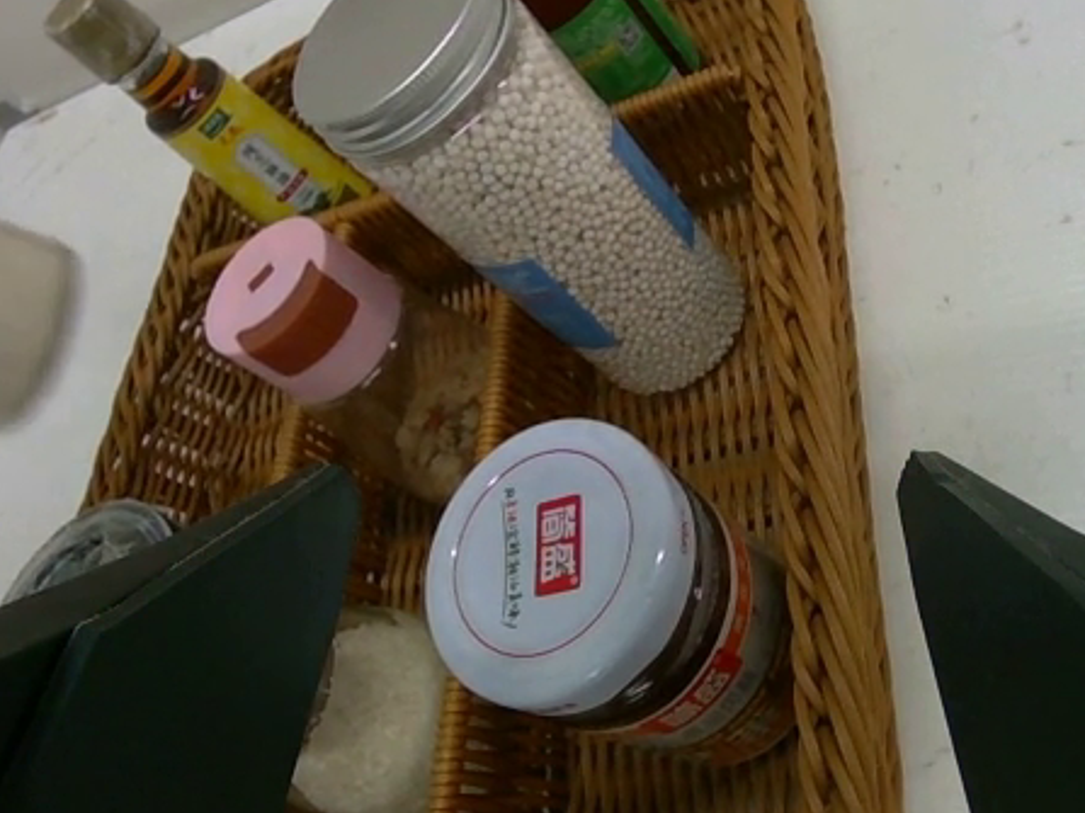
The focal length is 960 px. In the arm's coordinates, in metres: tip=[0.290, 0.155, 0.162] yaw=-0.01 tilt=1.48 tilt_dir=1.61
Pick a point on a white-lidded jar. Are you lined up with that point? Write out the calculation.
White-lidded jar: pixel (595, 600)
Spot straight below the gripper: (816, 627)
Error right in the image: about -0.029 m
Error up in the image: about -0.002 m
Image right, in the arm's axes = (cos(yaw), sin(yaw)) = (cos(-0.01), sin(-0.01)) = (1.000, -0.010)
Image up, in the arm's axes = (-sin(yaw), cos(yaw)) = (0.010, 1.000)
Move = error right * image right + error up * image up = -0.029 * (1.000, -0.010) + (-0.002) * (0.010, 1.000) = (-0.029, -0.002) m
Target = tip + move = (0.290, 0.155) + (-0.029, -0.002) = (0.261, 0.153) m
Distance to move = sqrt((-0.029)^2 + (-0.002)^2) = 0.029 m
Lined up (within 0.02 m)? 0.029 >= 0.02, so no
